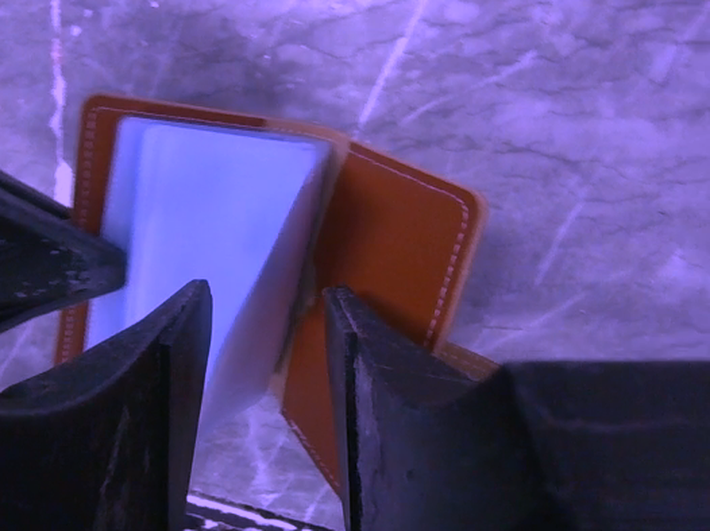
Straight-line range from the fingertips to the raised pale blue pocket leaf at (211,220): 29 mm.
